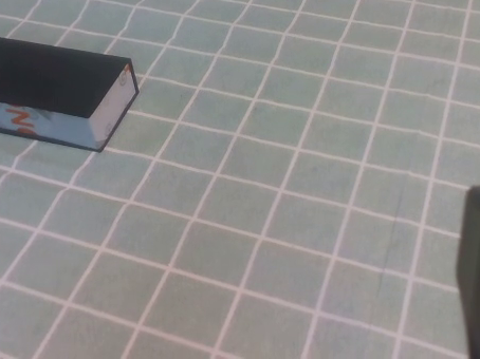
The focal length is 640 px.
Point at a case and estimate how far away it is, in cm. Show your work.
Pixel: (23, 90)
Edge pixels: (24, 136), (39, 45)
Size in the image = sqrt((39 - 24)**2 + (136 - 45)**2) = 92 px
Real size ~ 7.4 cm
Distance = focal length * real size / size in the image = 640 * 7.4 / 92 = 51.5 cm
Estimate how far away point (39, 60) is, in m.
0.495
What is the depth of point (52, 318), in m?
0.392
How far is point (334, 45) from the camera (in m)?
0.559
